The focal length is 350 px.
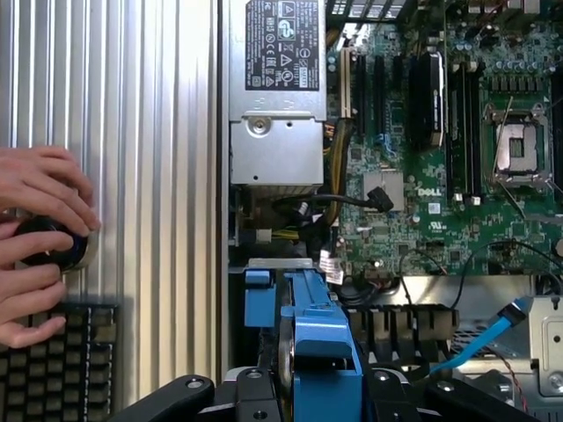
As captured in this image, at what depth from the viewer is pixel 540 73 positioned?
396 millimetres

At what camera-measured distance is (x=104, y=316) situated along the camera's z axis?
366mm

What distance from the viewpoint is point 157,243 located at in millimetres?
399

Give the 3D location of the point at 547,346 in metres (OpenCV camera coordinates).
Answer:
(0.235, 0.116, 0.302)

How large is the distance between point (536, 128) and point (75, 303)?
1.816 ft

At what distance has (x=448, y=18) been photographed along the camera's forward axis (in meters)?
0.392

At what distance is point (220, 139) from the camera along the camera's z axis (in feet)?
0.758

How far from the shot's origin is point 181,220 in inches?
15.79

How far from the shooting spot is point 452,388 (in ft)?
0.303

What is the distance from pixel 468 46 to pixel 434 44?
0.089 m

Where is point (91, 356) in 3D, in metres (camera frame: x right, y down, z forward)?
(-0.199, 0.148, 0.359)

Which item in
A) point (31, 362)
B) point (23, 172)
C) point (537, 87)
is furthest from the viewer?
point (537, 87)

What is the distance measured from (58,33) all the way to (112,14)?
0.219 ft

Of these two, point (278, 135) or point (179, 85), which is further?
point (179, 85)

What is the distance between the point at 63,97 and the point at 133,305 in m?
0.257

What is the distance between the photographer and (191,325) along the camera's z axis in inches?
15.62

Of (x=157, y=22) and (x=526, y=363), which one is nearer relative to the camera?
(x=526, y=363)

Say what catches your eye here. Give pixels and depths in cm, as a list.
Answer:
- disk (322, 338): 10.2 cm
- round black knob (59, 256): 34.8 cm
